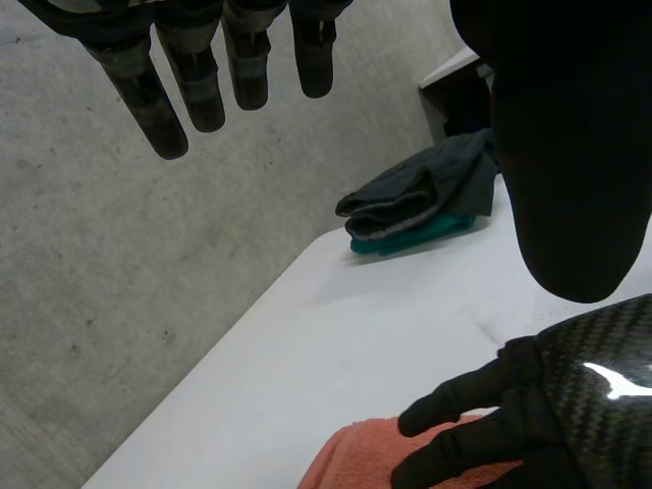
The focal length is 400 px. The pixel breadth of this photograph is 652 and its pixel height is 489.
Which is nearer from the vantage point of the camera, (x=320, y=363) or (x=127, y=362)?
(x=320, y=363)

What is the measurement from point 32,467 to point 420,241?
0.598m

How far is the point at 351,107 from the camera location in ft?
4.042

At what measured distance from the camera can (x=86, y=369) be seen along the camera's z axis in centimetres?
56.6

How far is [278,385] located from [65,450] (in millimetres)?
312

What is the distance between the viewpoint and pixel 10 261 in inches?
20.79

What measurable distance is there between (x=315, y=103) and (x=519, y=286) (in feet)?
2.804

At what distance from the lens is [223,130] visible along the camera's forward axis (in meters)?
0.845

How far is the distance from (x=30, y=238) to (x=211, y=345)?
12.78 inches

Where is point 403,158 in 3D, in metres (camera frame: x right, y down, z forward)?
(0.271, -0.315, 1.407)

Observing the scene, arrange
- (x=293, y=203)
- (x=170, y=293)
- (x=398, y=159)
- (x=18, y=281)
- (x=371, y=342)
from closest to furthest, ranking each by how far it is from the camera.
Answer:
(x=371, y=342) < (x=18, y=281) < (x=170, y=293) < (x=293, y=203) < (x=398, y=159)

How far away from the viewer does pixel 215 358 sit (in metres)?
0.668

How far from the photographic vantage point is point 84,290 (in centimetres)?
58.6

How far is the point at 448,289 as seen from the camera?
18.34 inches

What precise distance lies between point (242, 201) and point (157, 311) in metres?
0.292

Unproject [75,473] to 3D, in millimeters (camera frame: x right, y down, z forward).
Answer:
(-337, 303, 532)

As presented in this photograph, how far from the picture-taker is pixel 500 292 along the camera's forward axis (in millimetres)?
410

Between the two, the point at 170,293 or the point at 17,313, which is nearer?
the point at 17,313

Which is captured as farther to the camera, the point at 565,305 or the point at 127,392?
the point at 127,392

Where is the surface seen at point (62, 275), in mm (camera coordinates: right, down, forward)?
(-379, 40, 569)

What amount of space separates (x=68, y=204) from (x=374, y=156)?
0.889 meters

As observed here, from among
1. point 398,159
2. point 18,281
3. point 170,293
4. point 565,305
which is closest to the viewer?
point 565,305

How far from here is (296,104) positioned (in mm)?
1041
